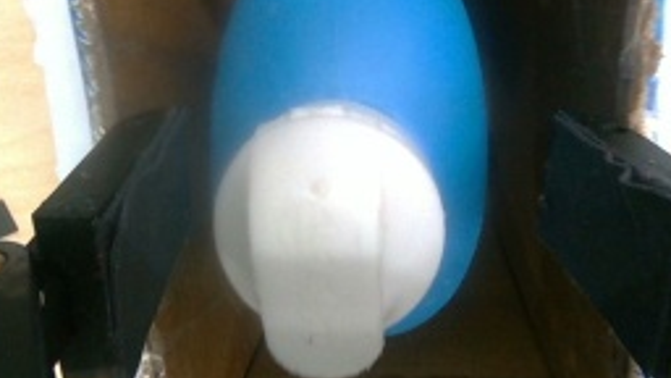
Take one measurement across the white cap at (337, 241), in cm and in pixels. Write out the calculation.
Real size ≈ 3.1 cm
Opposite edges: (269, 121), (386, 326)
Size in the image = √((386 − 269)² + (326 − 121)²) = 236 px
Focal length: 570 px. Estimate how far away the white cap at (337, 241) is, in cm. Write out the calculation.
Depth = focal length × real size / size in the image = 570 × 3.1 / 236 = 7.5 cm
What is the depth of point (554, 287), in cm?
14.5
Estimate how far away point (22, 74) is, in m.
0.31
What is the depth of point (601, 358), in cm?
10.3
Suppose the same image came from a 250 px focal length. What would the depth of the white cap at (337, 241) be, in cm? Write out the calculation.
Depth = focal length × real size / size in the image = 250 × 3.1 / 236 = 3.3 cm
